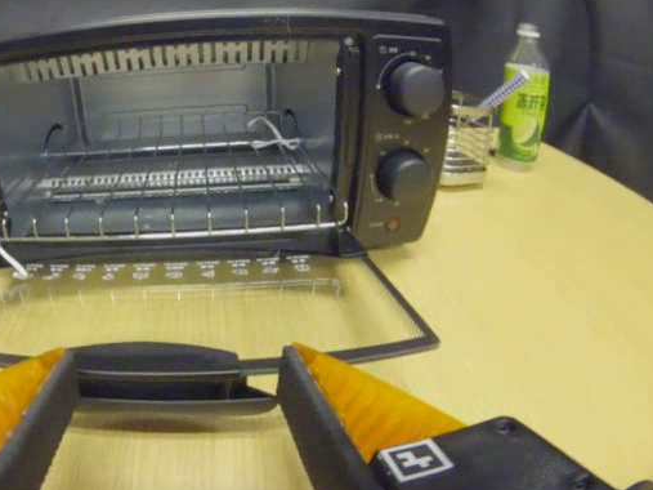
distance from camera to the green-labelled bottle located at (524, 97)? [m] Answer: Approx. 0.469 meters.
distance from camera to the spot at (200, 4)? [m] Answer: Approx. 0.547 meters.
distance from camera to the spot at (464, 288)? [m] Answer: Approx. 0.305 meters.
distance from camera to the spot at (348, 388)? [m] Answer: Approx. 0.126 meters.
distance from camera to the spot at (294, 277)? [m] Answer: Approx. 0.305 meters.
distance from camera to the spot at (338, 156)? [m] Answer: Approx. 0.275 meters.
